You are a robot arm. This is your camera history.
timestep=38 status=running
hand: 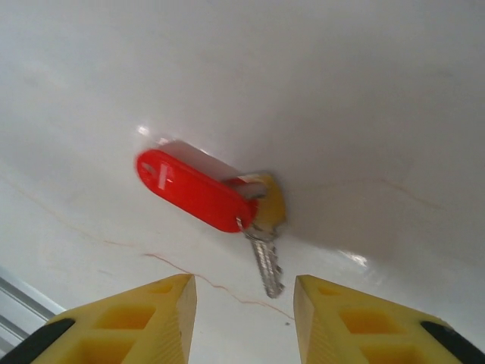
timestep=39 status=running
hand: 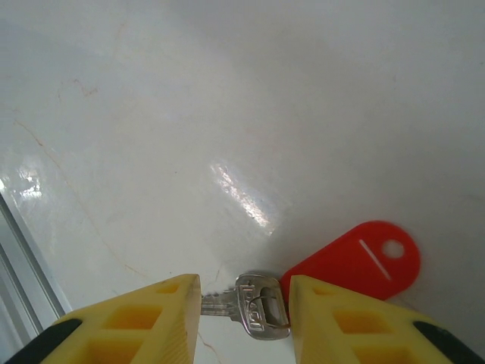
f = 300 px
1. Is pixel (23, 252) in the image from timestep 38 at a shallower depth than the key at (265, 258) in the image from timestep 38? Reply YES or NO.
NO.
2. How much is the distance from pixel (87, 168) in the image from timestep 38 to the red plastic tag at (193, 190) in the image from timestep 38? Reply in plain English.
Between pixel (87, 168) in the image from timestep 38 and the red plastic tag at (193, 190) in the image from timestep 38, the distance is 5.4 centimetres.
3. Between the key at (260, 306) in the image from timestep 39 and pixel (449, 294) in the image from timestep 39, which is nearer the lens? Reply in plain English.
Weighing pixel (449, 294) in the image from timestep 39 against the key at (260, 306) in the image from timestep 39 for camera distance, the nearer is pixel (449, 294) in the image from timestep 39.
